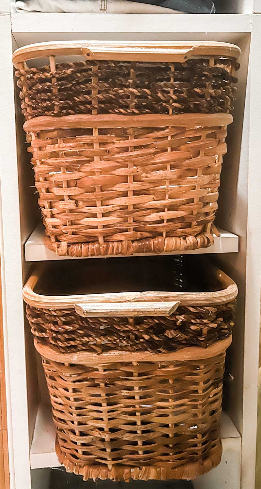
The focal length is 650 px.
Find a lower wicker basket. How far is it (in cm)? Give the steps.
Pixel: (137, 411)
Edges: (52, 407), (219, 414)
Size in pixels = sqrt((219 - 52)^2 + (414 - 407)^2) = 167 px
Real size ≈ 25.7 cm
Depth = focal length * real size / size in pixels = 650 * 25.7 / 167 = 100.0 cm
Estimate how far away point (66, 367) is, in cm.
98.6
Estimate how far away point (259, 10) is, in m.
0.992
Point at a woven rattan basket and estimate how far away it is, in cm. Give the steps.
Pixel: (127, 143)
Edges: (111, 253), (142, 44)
Size in pixels = sqrt((142 - 111)^2 + (253 - 44)^2) = 211 px
Real size ≈ 30.7 cm
Depth = focal length * real size / size in pixels = 650 * 30.7 / 211 = 94.6 cm
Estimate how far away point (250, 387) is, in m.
1.073
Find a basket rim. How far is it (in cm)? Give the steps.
Pixel: (128, 50)
Edges: (14, 51), (239, 50)
Size in pixels = sqrt((239 - 14)^2 + (51 - 50)^2) = 225 px
Real size ≈ 31.6 cm
Depth = focal length * real size / size in pixels = 650 * 31.6 / 225 = 91.3 cm
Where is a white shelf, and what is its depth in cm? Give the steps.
Pixel: (129, 24)
Edges: (11, 24), (250, 22)
Size in pixels = sqrt((250 - 11)^2 + (24 - 22)^2) = 239 px
Real size ≈ 36.1 cm
Depth = focal length * real size / size in pixels = 650 * 36.1 / 239 = 98.2 cm
